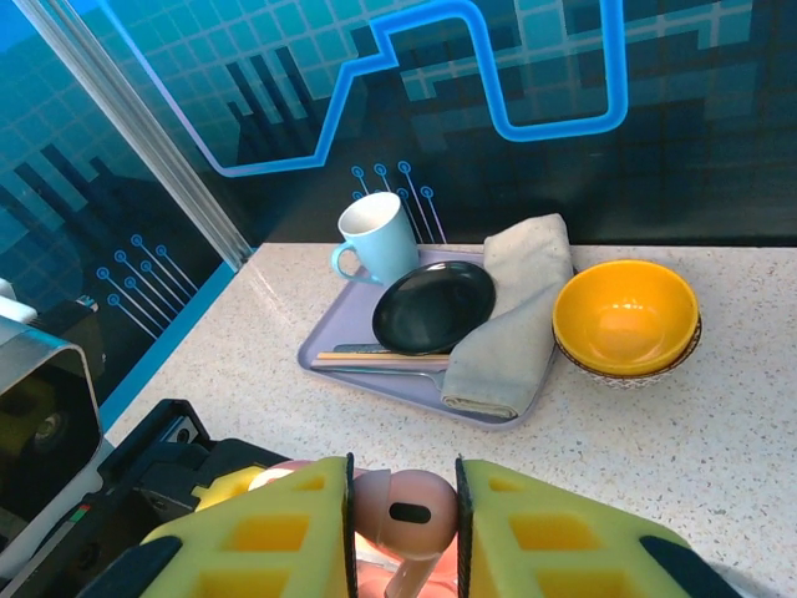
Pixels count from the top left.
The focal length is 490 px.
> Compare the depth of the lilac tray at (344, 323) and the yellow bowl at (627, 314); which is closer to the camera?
yellow bowl
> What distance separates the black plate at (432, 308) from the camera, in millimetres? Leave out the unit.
577
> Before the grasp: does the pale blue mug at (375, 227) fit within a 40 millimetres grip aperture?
nope
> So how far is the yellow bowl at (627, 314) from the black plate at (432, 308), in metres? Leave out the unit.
0.216
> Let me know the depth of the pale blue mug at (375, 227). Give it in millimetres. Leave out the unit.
625
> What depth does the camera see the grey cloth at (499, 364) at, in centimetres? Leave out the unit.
46.2
